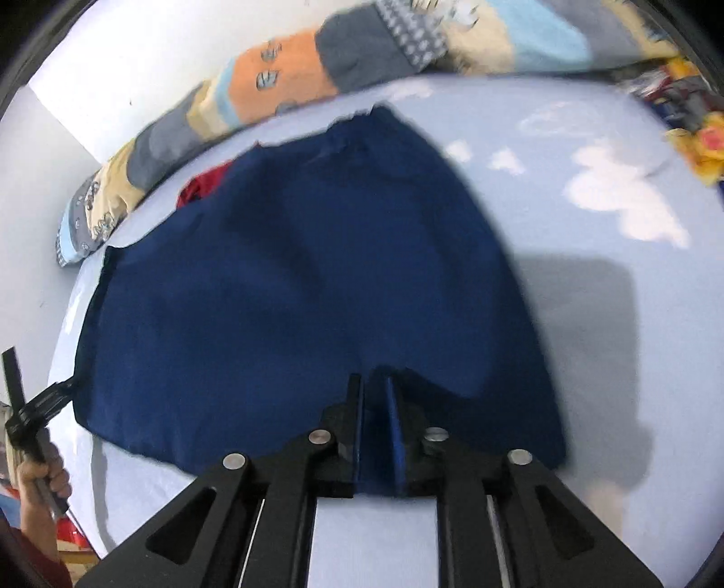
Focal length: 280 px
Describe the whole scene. A dark navy piece of cloth is spread out on a pale blue sheet with white cloud-like shapes, with a bit of red fabric showing behind it. A long padded patchwork roll runs along the back, next to a white wall. Black gripper fingers reach in from the bottom, and at the left a hand is near another black gripper holding the edge of the cloth.
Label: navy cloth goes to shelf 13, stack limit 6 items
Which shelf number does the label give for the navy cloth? Shelf 13
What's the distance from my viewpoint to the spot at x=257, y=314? 160 millimetres
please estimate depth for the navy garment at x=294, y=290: 161 millimetres
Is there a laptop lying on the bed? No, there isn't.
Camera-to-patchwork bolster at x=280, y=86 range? 305 millimetres
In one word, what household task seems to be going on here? Folding
